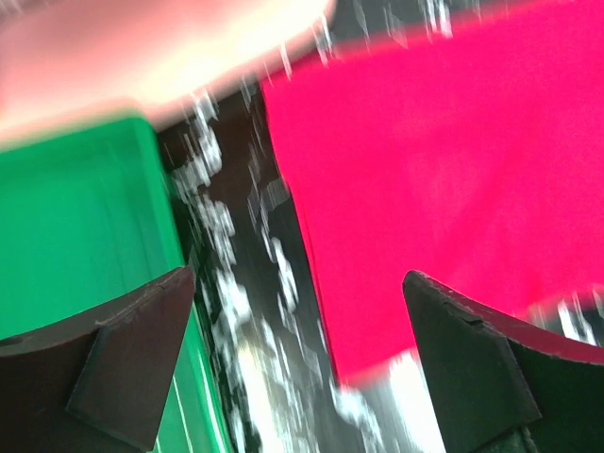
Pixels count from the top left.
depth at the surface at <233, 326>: 33.1 centimeters
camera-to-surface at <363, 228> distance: 34.4 centimeters
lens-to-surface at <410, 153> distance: 35.8 centimeters
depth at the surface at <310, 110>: 36.6 centimeters
